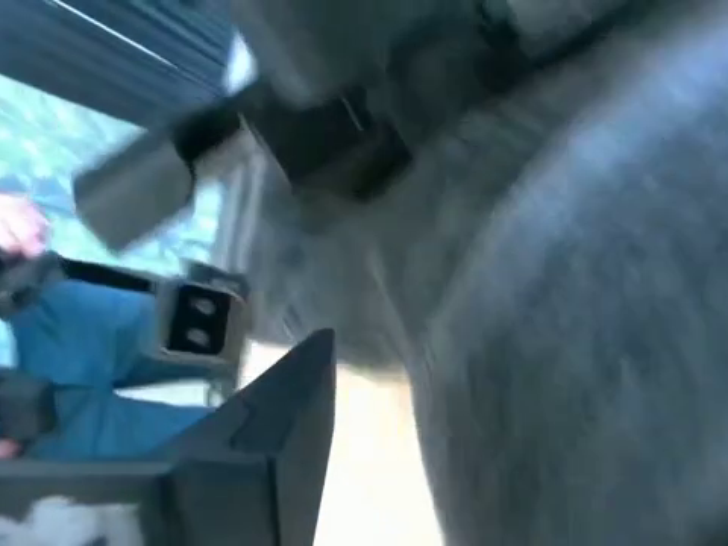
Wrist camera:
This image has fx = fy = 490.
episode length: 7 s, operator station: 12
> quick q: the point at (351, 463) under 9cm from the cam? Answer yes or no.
No.
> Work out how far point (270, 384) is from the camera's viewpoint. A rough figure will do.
Close to 8cm.
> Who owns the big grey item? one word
Unknown
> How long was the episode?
The episode was 7 s long.
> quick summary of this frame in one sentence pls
A blurry close-up with black and grey gripper parts, a big dark grey soft-looking surface, and part of a person in blue clothing.
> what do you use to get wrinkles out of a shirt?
An iron or steamer
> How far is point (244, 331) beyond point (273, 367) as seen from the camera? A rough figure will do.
By about 22cm.
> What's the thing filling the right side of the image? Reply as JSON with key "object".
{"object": "large dark grey, soft-looking surface, too blurry to identify"}
